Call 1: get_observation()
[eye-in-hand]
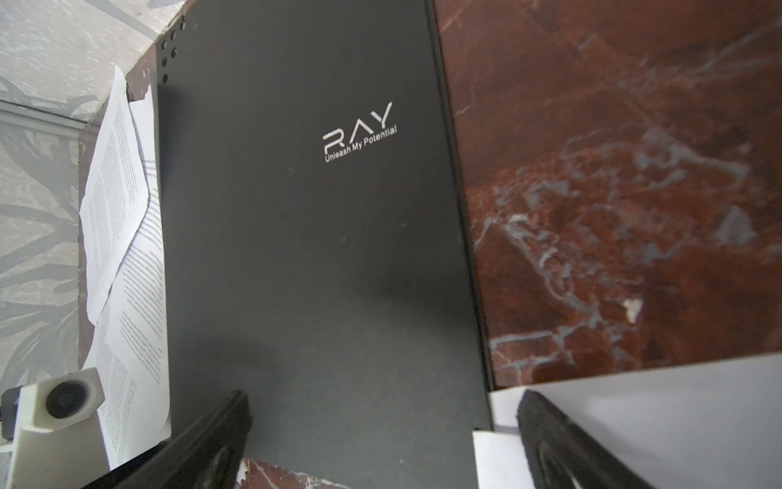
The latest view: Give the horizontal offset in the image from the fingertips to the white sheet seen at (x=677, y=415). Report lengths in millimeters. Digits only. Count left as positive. -83
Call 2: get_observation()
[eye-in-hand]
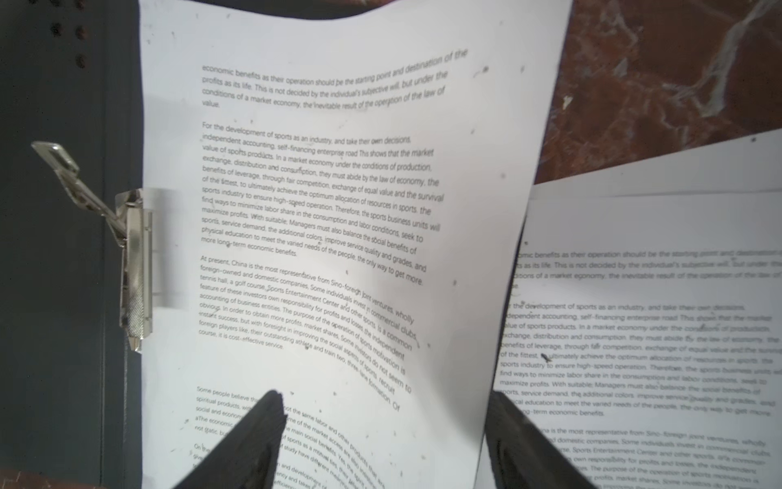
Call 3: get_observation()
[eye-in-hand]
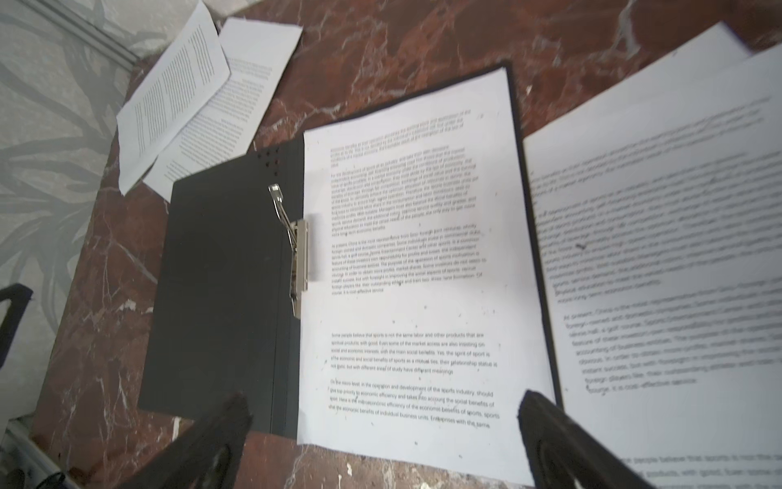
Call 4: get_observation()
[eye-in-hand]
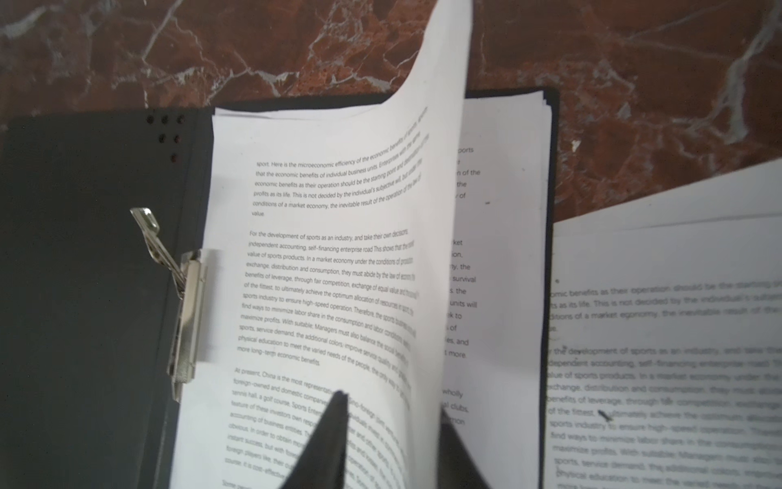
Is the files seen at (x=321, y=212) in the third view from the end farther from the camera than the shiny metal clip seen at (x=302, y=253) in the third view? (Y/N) N.
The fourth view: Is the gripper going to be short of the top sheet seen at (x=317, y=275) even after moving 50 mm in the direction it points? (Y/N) Y.
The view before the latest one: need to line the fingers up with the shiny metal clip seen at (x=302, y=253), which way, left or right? left
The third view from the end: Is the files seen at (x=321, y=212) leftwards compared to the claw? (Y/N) Y.
